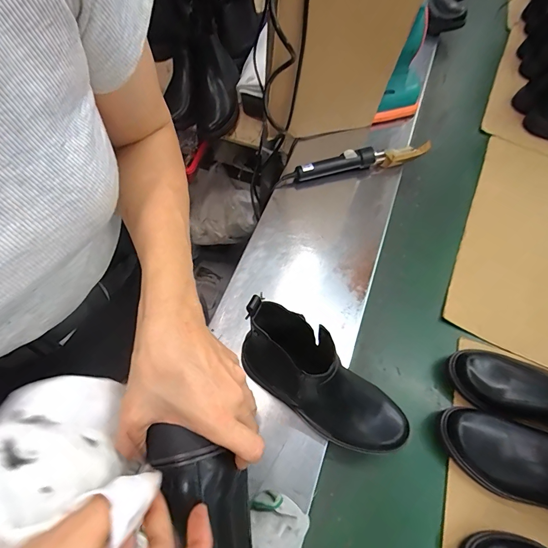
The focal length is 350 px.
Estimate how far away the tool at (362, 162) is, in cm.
70.6
